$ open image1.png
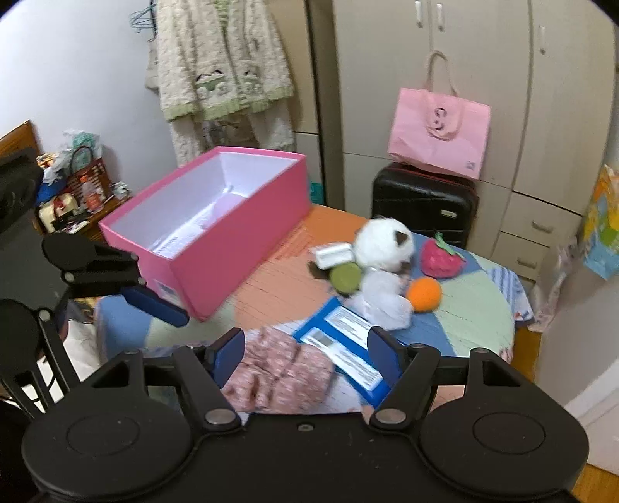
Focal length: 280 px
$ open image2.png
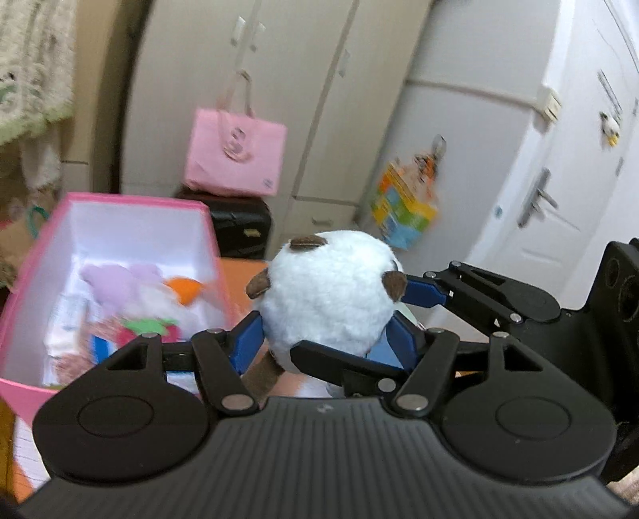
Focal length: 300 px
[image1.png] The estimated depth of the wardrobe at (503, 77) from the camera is 61 cm.
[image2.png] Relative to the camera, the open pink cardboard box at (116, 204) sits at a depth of 32 cm.
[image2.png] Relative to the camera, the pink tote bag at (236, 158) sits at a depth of 92 cm.
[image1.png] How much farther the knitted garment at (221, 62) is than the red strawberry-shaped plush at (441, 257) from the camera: 48 cm.
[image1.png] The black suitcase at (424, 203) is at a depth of 85 cm.
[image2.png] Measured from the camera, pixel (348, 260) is 14 cm away.
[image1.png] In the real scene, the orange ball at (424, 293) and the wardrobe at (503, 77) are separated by 87 cm, point to point.
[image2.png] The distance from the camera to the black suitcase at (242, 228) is 95 cm.
